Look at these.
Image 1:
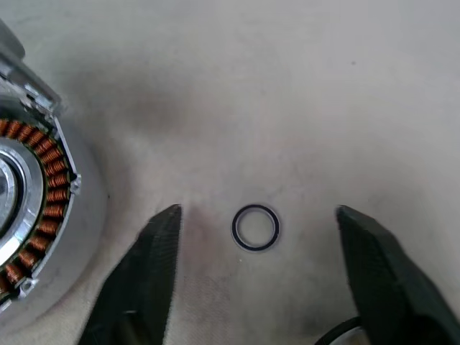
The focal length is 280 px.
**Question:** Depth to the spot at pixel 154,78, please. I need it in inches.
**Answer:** 6.0 in

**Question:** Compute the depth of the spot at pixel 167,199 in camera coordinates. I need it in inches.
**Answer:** 4.8 in

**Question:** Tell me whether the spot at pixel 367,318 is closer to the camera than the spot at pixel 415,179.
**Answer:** yes

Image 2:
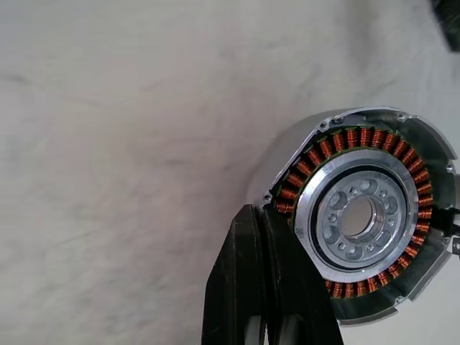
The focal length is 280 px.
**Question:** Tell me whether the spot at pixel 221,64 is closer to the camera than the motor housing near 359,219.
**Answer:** no

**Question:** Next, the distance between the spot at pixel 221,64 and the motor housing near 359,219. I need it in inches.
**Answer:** 3.6 in

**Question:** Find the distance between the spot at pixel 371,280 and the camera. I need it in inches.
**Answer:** 4.5 in

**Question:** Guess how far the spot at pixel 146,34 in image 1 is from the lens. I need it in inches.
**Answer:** 6.6 in

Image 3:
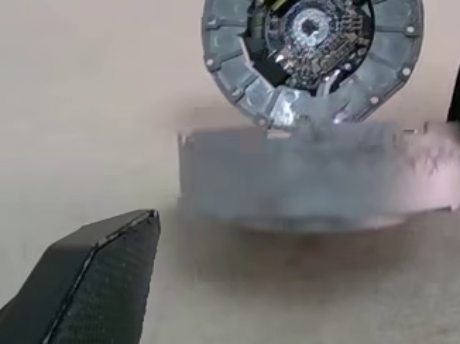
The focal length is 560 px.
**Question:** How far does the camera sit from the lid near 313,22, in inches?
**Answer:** 7.0 in

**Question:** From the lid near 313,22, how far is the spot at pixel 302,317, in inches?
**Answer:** 3.7 in

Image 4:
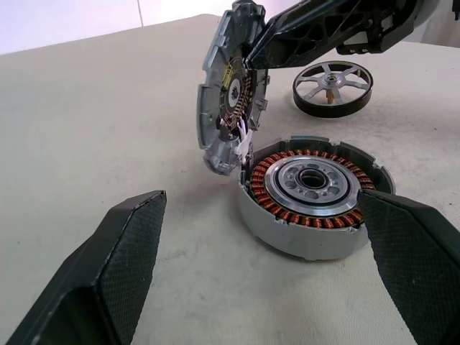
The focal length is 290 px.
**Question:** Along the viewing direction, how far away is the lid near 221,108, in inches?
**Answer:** 4.5 in

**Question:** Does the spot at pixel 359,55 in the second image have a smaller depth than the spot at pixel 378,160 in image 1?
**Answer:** no

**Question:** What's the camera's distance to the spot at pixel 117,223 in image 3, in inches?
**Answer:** 3.6 in

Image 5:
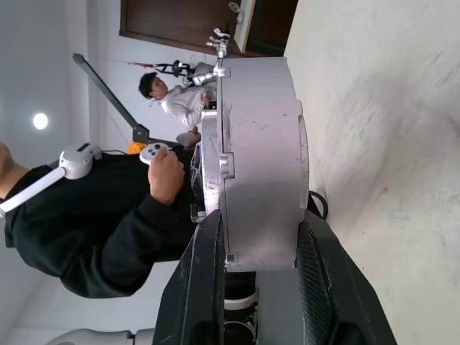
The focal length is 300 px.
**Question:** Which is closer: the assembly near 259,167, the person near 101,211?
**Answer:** the assembly

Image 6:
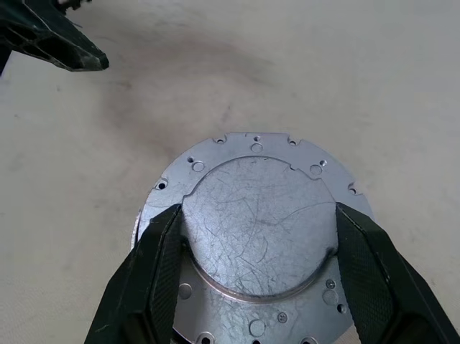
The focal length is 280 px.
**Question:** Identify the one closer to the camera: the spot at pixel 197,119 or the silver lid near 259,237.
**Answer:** the silver lid near 259,237

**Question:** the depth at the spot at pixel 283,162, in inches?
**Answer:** 4.4 in

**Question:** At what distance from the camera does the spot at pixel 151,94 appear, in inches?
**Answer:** 7.5 in

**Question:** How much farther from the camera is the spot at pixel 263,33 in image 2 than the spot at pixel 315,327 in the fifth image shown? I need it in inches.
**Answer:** 2.7 in

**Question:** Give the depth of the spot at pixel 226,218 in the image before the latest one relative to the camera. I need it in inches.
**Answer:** 3.6 in

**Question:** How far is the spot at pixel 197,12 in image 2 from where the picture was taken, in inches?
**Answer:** 4.9 in

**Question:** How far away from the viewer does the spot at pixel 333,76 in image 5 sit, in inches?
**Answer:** 15.4 in

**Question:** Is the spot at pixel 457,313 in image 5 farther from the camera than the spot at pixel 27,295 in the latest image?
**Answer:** yes

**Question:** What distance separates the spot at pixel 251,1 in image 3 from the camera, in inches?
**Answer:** 7.0 in

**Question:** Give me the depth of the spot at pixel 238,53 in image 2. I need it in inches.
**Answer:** 5.4 in

